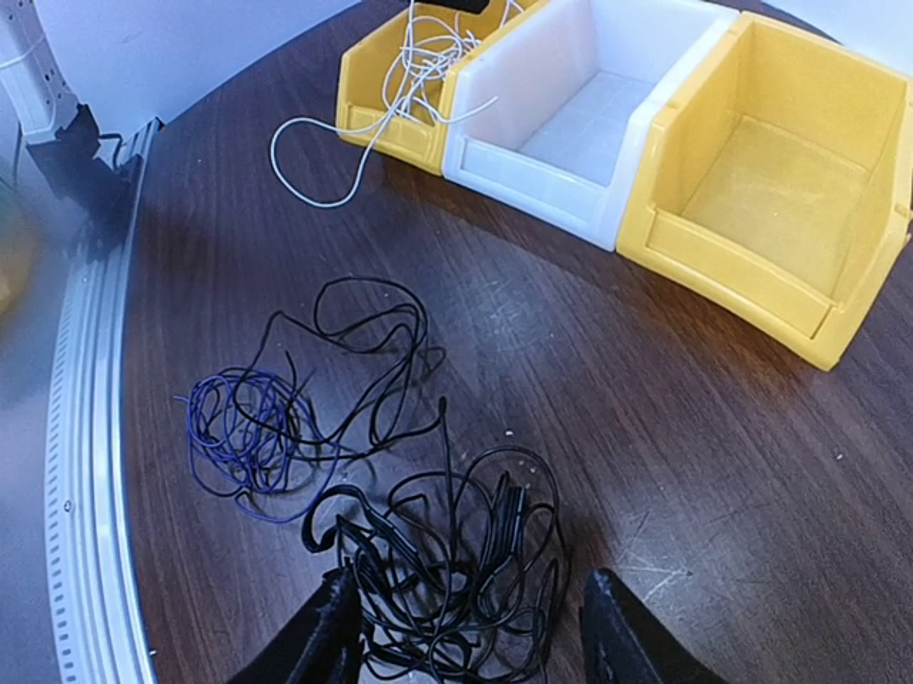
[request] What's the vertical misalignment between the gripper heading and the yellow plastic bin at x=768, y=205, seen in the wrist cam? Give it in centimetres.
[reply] up: 6.3 centimetres
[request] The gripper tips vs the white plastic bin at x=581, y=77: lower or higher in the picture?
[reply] lower
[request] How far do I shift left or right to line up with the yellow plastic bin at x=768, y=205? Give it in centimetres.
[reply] right: 17.7 centimetres
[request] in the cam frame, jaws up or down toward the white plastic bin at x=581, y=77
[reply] up
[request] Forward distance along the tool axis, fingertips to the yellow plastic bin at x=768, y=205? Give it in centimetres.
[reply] 18.9 centimetres
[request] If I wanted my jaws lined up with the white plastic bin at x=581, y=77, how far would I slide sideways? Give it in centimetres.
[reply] right: 8.6 centimetres
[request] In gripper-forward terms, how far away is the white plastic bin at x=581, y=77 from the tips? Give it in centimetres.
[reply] 31.0 centimetres
